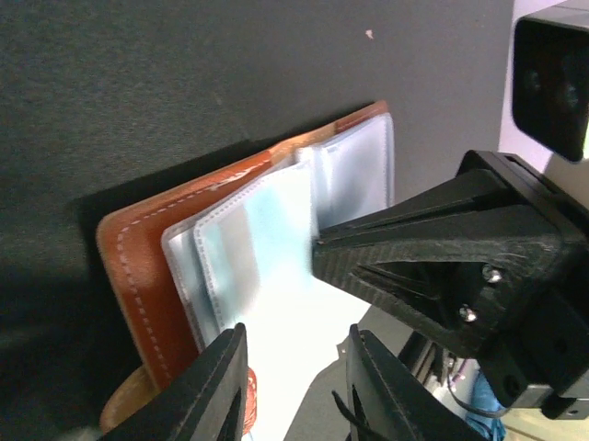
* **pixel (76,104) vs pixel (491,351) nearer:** pixel (76,104)
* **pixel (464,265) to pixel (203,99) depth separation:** 0.041m
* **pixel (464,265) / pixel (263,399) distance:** 0.090m
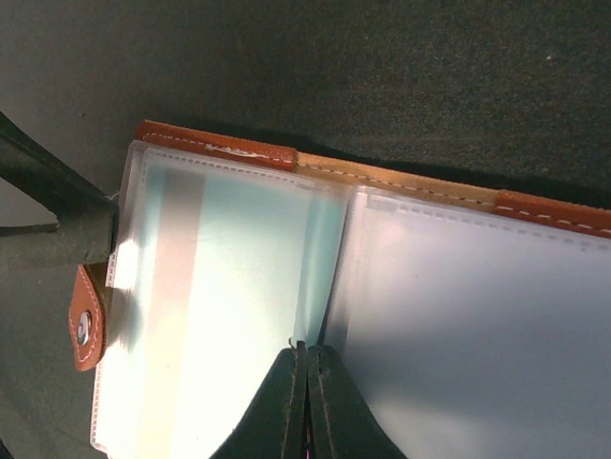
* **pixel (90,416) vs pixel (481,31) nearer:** pixel (481,31)
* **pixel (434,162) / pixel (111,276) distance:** 0.090m
